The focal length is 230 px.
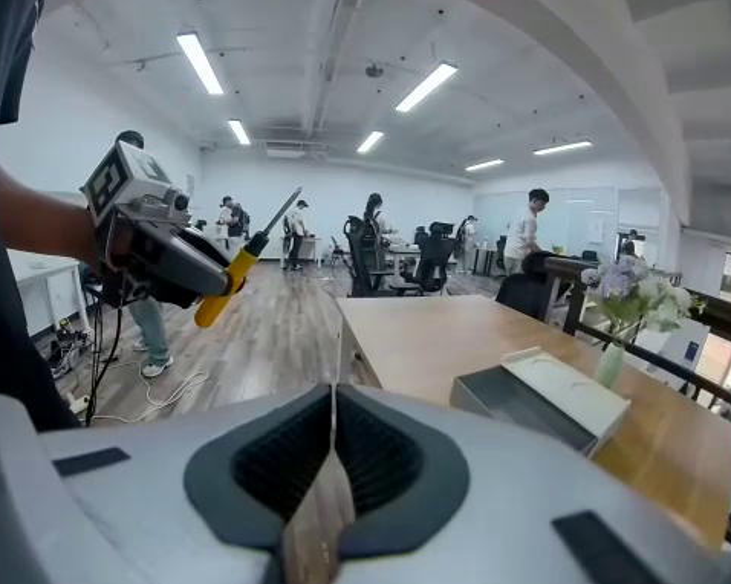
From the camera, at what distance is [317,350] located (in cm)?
198.6

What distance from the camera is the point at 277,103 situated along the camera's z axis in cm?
313.3

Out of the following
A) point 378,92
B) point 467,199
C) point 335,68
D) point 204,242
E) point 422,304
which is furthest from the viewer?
point 467,199

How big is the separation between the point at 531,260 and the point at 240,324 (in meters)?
2.502

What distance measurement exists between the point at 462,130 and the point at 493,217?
90.01 inches

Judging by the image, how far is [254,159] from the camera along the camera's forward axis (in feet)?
14.671

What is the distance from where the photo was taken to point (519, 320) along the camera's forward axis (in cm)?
89.8

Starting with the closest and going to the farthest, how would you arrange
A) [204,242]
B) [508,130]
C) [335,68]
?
[204,242], [335,68], [508,130]

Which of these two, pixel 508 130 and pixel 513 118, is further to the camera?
pixel 508 130

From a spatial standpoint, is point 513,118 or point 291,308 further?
point 513,118

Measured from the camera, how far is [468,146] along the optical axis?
15.823 ft

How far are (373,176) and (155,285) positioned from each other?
227.04 inches

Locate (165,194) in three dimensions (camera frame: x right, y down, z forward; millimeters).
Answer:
(-209, -100, 177)

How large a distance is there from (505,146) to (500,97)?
1.823 m

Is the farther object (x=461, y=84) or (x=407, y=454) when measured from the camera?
(x=461, y=84)

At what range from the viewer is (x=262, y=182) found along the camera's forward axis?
4643 millimetres

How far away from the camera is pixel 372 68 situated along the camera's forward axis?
1829 mm

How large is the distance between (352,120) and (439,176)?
2765mm

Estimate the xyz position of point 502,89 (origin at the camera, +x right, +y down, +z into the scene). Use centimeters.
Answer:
(221.0, -297.8, 255.3)

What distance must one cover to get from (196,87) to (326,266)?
436.3 centimetres

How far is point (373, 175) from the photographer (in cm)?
520.5

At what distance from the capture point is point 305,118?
3.741 metres

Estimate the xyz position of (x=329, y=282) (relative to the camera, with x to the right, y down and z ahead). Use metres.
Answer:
(-0.661, -0.178, 4.239)
